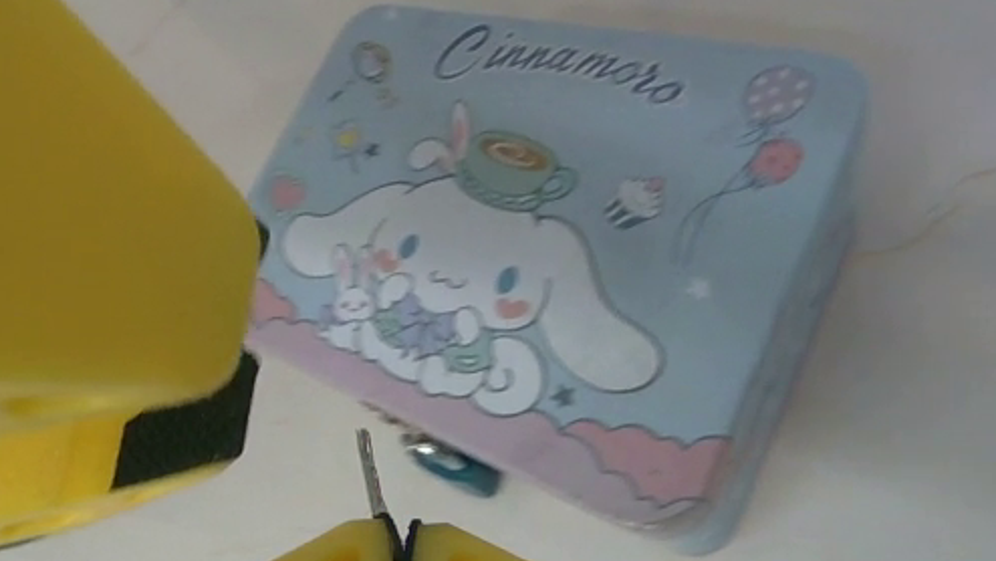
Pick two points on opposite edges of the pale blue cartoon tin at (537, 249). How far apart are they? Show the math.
Physical size ≈ 12.8 cm
Edge pixels: (459, 447), (624, 33)
Apparent size = √((624 - 459)² + (447 - 33)²) = 446 px
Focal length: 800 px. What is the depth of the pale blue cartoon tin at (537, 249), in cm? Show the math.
Depth = focal length · physical size / apparent size = 800 · 12.8 / 446 = 23.0 cm
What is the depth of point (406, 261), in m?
0.235
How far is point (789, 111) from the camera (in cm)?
19.8
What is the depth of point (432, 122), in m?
0.252
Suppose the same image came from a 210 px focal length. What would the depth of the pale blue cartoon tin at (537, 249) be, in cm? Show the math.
Depth = focal length · physical size / apparent size = 210 · 12.8 / 446 = 6.0 cm
